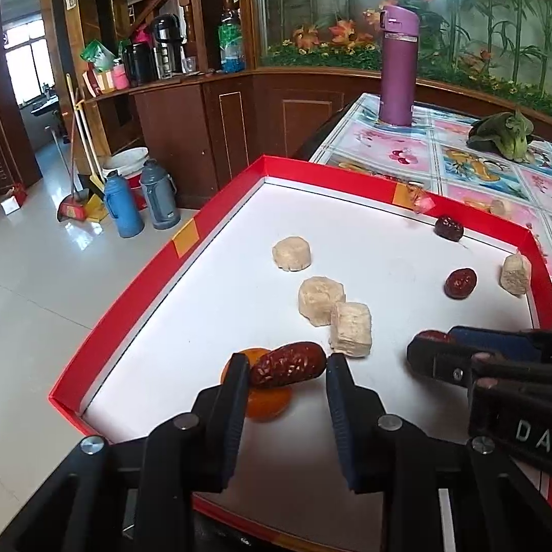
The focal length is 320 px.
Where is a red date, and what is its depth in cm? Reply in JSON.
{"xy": [299, 361], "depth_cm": 11.9}
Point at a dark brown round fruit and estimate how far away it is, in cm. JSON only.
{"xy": [461, 283], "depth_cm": 18.7}
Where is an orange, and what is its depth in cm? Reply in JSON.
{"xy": [264, 403], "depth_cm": 12.4}
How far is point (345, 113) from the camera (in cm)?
47.0
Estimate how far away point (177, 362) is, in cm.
16.2
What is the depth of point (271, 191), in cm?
28.0
